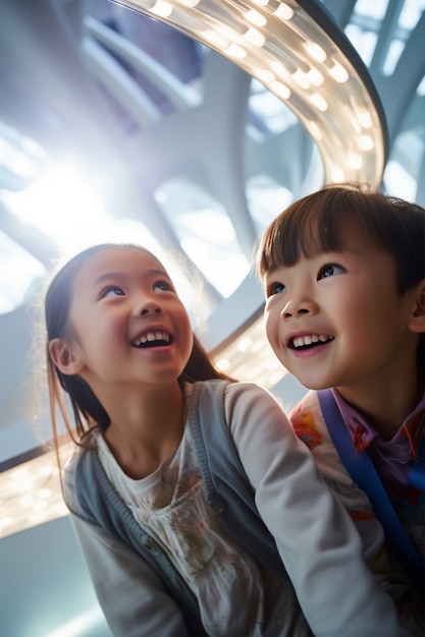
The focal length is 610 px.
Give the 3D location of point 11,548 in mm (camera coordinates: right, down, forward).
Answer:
(-304, 350, 921)

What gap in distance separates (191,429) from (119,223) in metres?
1.43

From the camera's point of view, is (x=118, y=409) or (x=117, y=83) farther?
(x=117, y=83)

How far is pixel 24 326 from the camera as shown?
54.7 inches

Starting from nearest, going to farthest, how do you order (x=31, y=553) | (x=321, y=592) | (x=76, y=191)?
(x=321, y=592) → (x=31, y=553) → (x=76, y=191)

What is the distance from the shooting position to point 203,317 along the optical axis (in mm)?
1024

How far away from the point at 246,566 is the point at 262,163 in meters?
2.75

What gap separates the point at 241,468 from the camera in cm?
68

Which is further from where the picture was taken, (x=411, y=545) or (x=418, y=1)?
(x=418, y=1)

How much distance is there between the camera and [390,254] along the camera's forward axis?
24.9 inches

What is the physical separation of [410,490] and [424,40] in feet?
2.78

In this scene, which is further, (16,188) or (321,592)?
(16,188)

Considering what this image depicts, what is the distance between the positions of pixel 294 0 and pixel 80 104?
259 cm

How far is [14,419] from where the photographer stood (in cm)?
108

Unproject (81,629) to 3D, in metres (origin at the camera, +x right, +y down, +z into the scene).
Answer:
(-0.18, 0.43, 0.85)

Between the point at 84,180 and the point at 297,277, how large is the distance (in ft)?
6.79

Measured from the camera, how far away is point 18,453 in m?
0.90

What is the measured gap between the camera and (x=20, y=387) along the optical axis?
47.8 inches

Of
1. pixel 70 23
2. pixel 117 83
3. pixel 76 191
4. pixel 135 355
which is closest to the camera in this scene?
pixel 135 355

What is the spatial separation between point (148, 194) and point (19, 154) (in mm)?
617

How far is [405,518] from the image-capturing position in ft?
2.23

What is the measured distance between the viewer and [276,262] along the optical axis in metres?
0.67

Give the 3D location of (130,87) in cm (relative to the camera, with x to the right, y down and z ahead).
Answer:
(-53, -150, 393)
